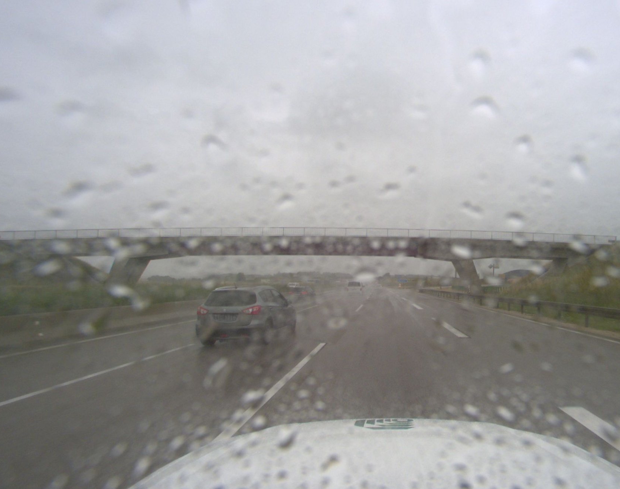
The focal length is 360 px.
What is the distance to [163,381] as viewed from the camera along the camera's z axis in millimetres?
7173

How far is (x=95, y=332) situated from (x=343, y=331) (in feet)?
27.8

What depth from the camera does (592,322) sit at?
12628mm

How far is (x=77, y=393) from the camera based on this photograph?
19.3 feet

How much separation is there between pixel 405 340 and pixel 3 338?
10.6 m

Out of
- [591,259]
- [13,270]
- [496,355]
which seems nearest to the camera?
[496,355]

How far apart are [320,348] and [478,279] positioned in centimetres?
3767

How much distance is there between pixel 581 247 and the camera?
37072 millimetres

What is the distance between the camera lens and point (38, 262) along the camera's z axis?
2037 inches

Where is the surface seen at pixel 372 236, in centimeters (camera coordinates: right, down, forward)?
(869, -108, 4836)

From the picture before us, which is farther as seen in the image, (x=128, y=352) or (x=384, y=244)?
(x=384, y=244)

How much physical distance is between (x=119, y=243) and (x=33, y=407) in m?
47.0

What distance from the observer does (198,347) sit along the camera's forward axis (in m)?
7.39

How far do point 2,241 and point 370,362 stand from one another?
57.3 m

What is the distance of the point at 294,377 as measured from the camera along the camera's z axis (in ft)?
19.8

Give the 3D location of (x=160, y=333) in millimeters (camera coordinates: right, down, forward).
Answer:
(-2743, 1702, 7424)

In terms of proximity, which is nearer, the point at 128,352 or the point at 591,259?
the point at 128,352

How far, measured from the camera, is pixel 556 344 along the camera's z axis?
299 inches

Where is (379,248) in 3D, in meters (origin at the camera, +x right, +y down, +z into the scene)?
(8.70, 0.50, 43.25)

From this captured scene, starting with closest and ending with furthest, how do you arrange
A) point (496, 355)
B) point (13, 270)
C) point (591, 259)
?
point (496, 355) → point (591, 259) → point (13, 270)

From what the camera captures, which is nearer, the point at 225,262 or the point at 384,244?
the point at 225,262

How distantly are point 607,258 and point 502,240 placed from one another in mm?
11056

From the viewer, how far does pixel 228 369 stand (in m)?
7.20
